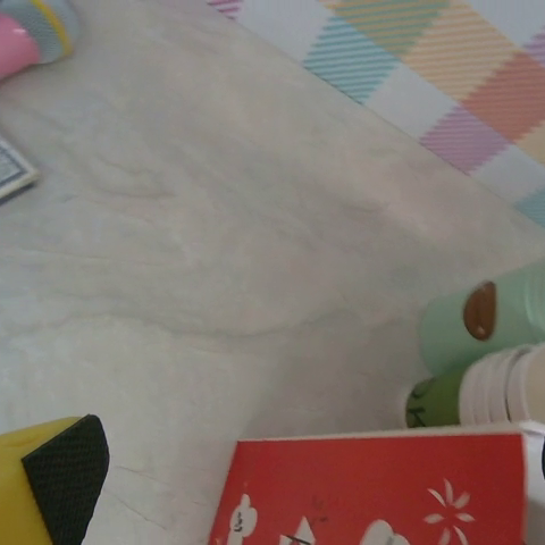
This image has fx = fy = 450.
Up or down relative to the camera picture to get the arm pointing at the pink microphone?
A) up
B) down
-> A
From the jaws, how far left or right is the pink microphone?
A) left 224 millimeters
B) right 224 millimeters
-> A
